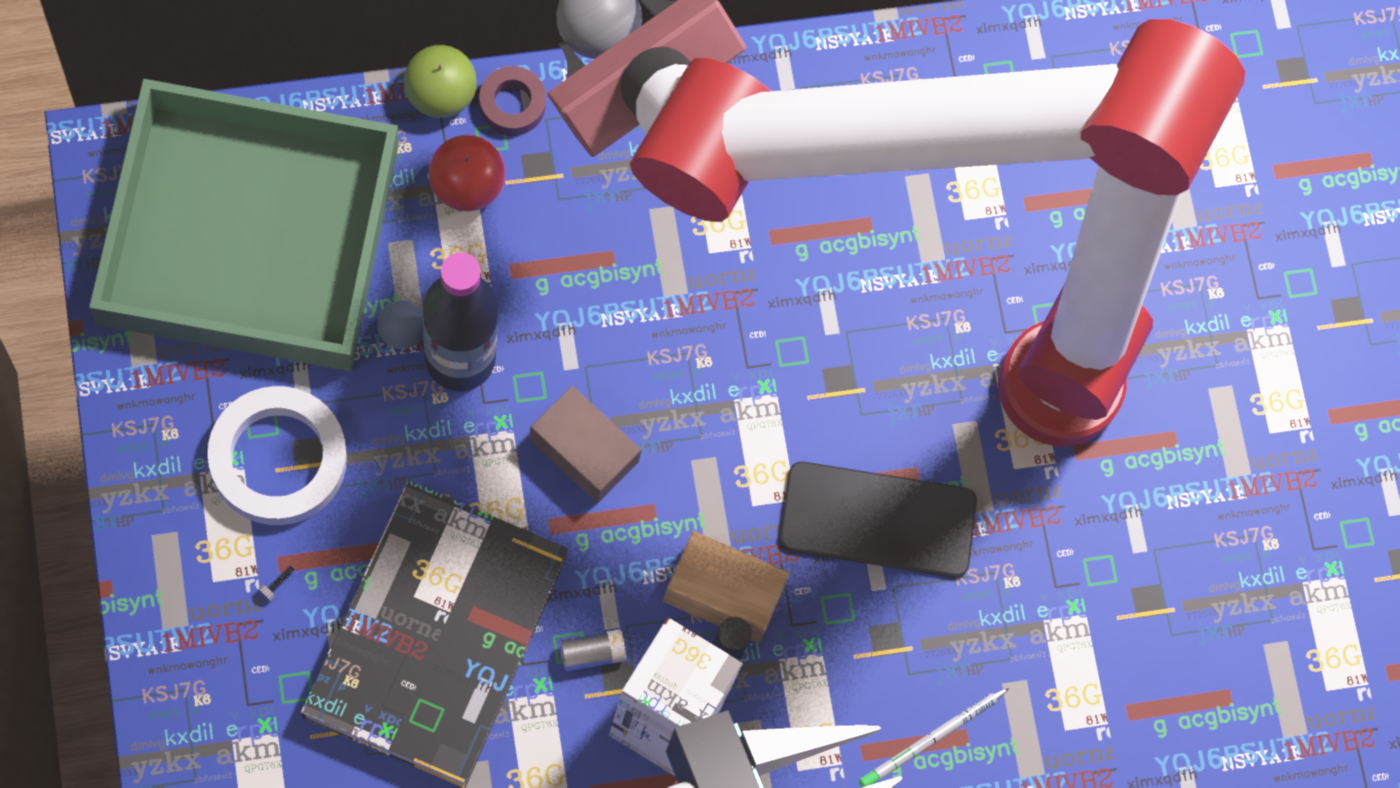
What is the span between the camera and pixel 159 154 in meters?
2.559

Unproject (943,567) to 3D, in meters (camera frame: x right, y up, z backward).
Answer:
(0.203, -0.145, -2.507)

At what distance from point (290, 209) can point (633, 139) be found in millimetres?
300

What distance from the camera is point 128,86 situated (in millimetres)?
3035

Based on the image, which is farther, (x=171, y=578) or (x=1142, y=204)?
(x=171, y=578)

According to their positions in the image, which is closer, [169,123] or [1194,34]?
[1194,34]

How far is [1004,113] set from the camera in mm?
2021

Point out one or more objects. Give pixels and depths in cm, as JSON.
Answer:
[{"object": "battery", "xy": [592, 650], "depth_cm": 244.7}, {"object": "bolt", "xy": [275, 584], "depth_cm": 245.8}]

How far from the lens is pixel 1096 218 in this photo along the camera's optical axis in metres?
2.151

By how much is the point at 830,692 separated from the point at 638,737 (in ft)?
0.598

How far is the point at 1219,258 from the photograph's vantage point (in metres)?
2.611

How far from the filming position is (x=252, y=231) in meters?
2.546

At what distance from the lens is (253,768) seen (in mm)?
2425

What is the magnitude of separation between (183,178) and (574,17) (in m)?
0.422

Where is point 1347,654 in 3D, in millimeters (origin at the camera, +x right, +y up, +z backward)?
(543, -218, -2522)

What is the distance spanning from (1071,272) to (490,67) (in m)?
0.596

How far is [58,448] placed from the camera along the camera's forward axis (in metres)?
3.268

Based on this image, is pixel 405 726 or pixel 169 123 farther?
pixel 169 123
